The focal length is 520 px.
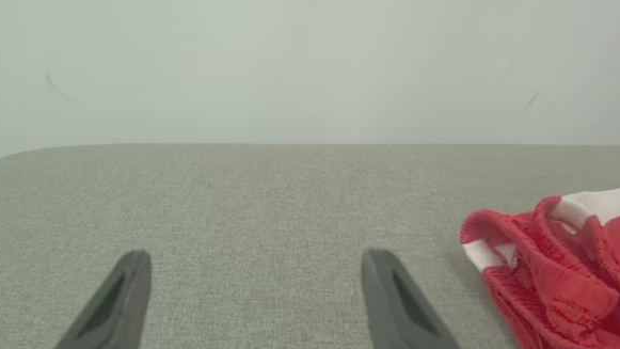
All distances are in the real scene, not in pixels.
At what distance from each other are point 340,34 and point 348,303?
433mm

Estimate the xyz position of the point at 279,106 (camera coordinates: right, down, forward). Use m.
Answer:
(-0.041, -0.084, 0.668)

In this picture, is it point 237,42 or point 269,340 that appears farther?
point 237,42

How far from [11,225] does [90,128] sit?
1.094 feet

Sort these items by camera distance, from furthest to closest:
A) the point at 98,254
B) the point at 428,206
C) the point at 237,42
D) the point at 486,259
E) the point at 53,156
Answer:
the point at 237,42 → the point at 53,156 → the point at 428,206 → the point at 98,254 → the point at 486,259

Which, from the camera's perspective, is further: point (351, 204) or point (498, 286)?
point (351, 204)

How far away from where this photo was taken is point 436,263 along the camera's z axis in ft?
1.014

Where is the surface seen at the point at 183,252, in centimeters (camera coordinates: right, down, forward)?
(-7.9, 4.8, 31.5)

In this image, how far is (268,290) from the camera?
0.282 metres

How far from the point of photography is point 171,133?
67.4 cm

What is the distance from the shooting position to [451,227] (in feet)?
1.135

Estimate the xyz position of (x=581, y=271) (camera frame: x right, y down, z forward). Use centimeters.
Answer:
(12.1, 4.4, 24.4)

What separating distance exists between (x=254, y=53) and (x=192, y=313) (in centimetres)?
43.6

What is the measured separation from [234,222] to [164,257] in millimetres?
57

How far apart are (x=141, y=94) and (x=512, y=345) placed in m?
0.539

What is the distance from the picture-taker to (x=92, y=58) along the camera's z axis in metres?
0.634

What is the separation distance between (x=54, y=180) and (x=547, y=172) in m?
0.403

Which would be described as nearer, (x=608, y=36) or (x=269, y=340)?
(x=269, y=340)

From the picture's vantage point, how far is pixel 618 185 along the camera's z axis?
1.369 ft

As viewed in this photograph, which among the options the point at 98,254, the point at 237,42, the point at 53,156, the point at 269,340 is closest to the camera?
the point at 269,340

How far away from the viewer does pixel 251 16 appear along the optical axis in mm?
629

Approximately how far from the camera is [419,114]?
2.234 feet

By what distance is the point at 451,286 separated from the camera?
11.39 inches
